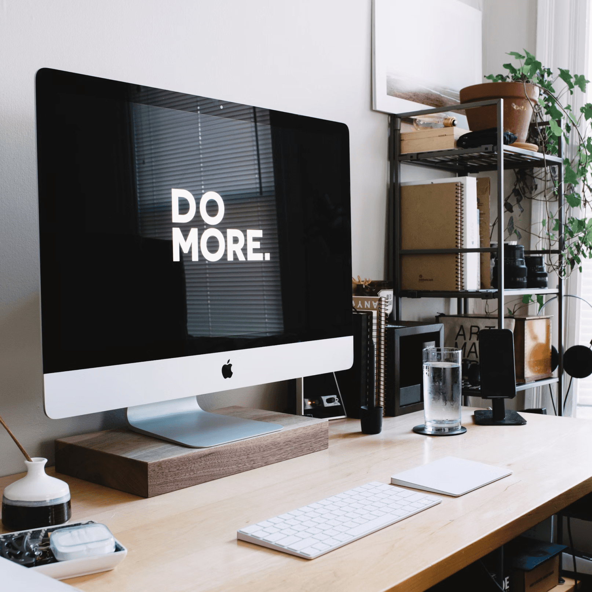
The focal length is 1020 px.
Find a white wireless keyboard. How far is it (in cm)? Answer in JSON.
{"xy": [337, 520], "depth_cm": 128.3}
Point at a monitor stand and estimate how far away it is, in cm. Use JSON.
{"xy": [192, 424], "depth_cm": 155.6}
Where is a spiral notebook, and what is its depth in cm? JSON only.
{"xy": [440, 230], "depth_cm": 220.4}
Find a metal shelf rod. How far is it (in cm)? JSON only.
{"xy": [448, 108], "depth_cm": 219.3}
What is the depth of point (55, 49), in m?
1.550
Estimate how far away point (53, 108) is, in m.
1.337
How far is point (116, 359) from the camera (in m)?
1.394
